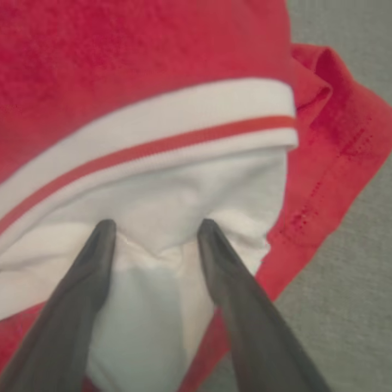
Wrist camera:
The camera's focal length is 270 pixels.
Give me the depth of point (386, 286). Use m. 0.120 m
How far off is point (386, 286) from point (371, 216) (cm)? 3.1 cm
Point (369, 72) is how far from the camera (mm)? 174 mm
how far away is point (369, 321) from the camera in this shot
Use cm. 11.3 cm
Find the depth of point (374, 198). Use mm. 136 mm
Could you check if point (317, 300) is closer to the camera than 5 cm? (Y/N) N
